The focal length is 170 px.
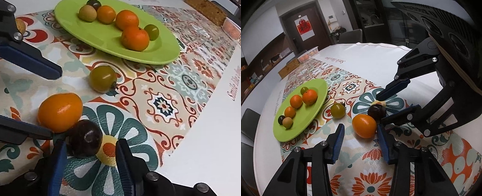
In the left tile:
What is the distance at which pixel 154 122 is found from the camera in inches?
7.07

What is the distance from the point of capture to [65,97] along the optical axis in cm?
12.5

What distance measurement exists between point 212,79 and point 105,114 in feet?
0.813

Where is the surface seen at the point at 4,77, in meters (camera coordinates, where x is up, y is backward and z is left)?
(0.021, -0.144, 0.115)

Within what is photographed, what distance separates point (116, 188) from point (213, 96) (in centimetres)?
22.9

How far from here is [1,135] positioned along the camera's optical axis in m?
0.084

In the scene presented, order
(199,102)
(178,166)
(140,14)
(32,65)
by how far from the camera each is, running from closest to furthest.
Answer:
(32,65), (178,166), (199,102), (140,14)

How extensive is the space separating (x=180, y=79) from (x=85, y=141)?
0.188 m

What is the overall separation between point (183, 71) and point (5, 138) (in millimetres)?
264

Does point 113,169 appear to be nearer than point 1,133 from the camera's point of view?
No

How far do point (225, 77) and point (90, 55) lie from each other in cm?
31.1

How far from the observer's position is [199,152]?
0.581 feet

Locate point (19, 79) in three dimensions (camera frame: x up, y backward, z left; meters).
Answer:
(0.018, -0.150, 0.099)

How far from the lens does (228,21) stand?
2.468ft

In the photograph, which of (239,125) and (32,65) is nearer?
(32,65)

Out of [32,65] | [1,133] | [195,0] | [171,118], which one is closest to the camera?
[1,133]

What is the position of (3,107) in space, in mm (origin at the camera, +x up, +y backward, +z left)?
(-8, -126, 101)

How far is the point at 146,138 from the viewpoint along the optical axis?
0.163 m

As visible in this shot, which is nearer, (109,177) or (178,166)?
(109,177)

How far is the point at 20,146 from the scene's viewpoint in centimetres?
11.3

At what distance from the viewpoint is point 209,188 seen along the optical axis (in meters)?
0.071

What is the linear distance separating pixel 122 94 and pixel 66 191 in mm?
114

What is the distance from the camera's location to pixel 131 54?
0.212 metres
